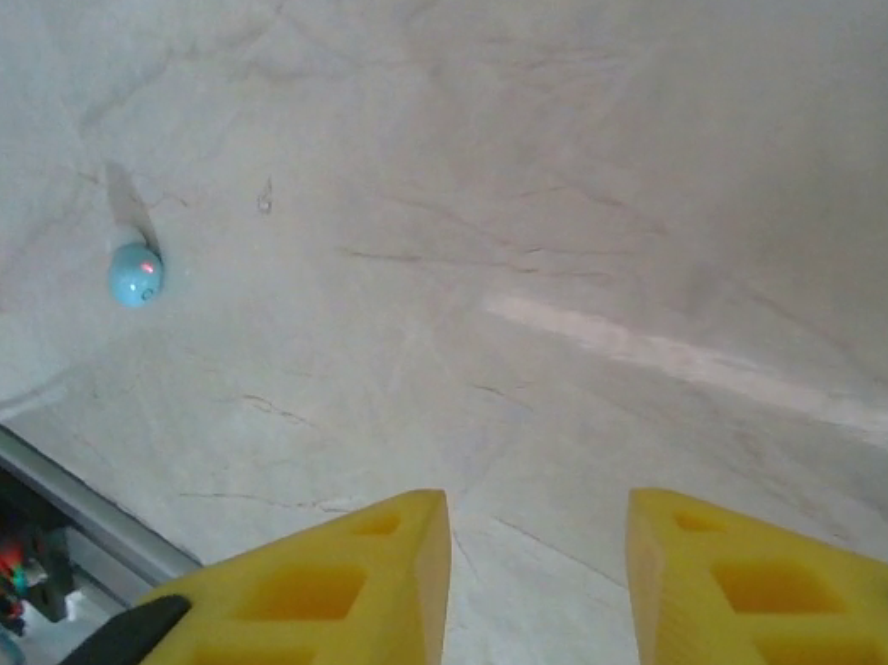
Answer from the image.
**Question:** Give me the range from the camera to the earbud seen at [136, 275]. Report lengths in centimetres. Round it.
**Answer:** 22 centimetres.

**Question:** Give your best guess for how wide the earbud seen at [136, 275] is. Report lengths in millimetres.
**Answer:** 17 millimetres

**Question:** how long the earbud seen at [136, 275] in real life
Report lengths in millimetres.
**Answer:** Maybe 28 millimetres.

